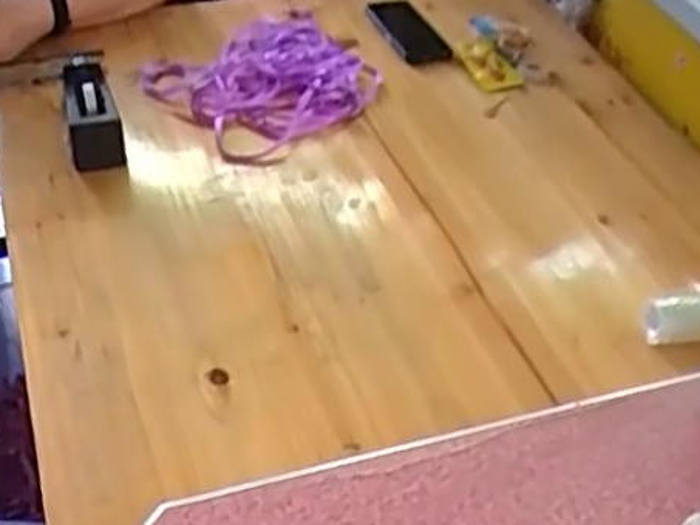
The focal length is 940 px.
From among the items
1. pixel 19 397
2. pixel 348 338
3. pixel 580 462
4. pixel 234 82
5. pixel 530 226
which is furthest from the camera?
pixel 19 397

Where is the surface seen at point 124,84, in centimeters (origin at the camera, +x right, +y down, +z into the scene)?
(-28.0, -22.2, 117.2)

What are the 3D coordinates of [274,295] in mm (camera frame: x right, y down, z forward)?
(-76, 34, 953)

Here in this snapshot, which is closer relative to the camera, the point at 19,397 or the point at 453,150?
the point at 453,150

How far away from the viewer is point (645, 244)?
1037 mm

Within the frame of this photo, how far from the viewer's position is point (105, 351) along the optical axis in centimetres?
89.5

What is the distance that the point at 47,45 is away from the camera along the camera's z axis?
1.239m

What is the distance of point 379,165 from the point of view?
108.0 centimetres

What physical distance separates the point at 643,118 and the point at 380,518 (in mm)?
704

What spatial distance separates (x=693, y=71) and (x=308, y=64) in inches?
19.39

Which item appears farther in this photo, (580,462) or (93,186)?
(93,186)

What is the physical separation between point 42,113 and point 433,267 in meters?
0.570

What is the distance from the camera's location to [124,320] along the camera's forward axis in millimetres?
903

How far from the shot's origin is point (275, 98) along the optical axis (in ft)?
3.901

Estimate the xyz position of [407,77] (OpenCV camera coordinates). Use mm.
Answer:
(74, -239, 1218)

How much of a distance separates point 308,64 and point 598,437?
0.632m

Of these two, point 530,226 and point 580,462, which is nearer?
point 580,462

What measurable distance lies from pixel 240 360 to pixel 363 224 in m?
0.214

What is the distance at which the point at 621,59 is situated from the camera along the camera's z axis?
4.136 feet

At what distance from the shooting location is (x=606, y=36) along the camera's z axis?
128.3cm

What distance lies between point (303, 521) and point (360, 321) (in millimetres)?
252

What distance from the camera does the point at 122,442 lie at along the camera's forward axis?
2.865ft

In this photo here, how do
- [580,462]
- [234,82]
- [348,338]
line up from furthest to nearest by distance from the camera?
[234,82] → [348,338] → [580,462]
